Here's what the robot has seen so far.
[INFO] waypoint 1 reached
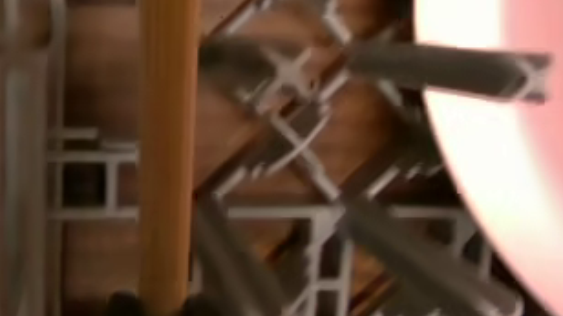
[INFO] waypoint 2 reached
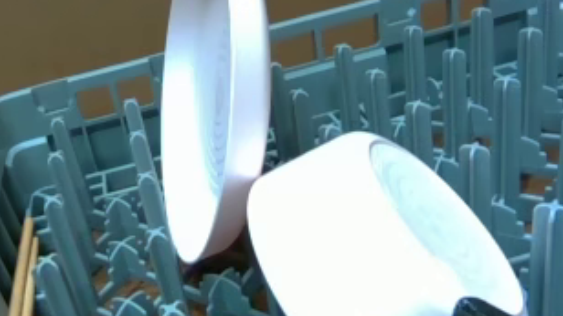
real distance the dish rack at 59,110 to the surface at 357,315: 12.2 inches
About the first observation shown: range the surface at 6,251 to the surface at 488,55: 4.4 inches
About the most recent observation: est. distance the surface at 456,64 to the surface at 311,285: 9.9 inches
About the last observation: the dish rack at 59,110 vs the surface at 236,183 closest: the surface at 236,183
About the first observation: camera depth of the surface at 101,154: 7.0 inches
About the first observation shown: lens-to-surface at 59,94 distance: 6.9 inches
